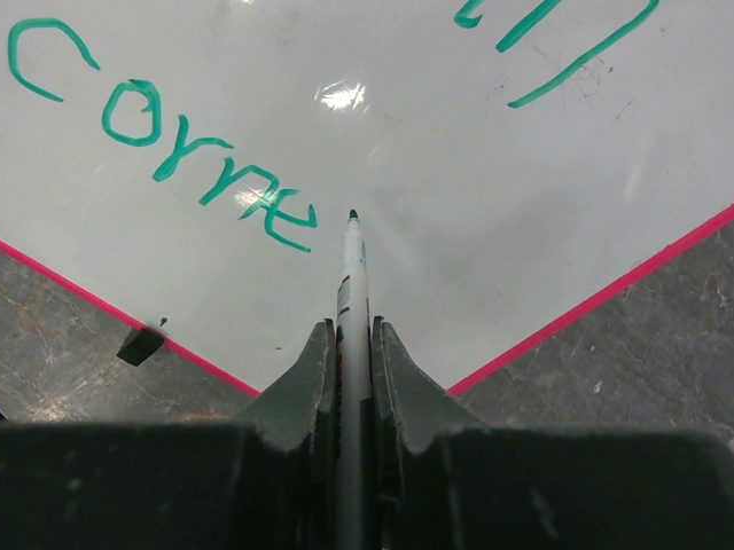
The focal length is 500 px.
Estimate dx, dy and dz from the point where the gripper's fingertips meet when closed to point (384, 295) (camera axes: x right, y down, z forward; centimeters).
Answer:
(1.1, -0.8, 7.9)

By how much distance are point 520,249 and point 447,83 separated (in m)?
0.075

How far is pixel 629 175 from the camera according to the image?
0.180 m

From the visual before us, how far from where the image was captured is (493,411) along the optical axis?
0.373 meters

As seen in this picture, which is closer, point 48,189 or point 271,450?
point 271,450

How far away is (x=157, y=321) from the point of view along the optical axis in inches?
10.13

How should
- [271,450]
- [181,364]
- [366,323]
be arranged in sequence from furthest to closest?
[181,364]
[366,323]
[271,450]

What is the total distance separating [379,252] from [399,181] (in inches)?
1.39

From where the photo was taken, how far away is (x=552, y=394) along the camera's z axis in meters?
0.389

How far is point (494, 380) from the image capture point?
370 millimetres

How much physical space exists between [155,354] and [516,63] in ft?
0.803

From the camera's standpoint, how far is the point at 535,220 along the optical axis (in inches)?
7.69

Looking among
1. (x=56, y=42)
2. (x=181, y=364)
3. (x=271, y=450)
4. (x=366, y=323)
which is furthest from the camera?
(x=181, y=364)

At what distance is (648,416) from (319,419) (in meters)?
0.442

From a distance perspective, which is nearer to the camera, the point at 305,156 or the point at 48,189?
the point at 305,156

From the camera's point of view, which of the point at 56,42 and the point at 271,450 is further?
the point at 56,42

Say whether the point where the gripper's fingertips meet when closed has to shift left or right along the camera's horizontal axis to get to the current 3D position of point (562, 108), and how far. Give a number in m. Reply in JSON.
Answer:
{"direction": "right", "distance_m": 0.069}

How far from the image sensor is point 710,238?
425 millimetres

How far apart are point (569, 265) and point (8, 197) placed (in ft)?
0.811

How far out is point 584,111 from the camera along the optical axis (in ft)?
0.553

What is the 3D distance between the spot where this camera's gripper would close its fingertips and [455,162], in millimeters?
78

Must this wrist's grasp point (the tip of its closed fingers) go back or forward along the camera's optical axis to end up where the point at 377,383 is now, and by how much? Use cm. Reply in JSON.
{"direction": "back", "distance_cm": 5.7}

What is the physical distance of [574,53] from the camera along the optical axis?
158mm

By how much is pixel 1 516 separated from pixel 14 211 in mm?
243

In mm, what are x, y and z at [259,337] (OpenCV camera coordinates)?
(-55, 32, 255)

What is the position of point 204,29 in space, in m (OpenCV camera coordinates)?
(-0.055, -0.083, 0.167)

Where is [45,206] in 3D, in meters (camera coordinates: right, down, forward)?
(-0.145, -0.031, 0.220)
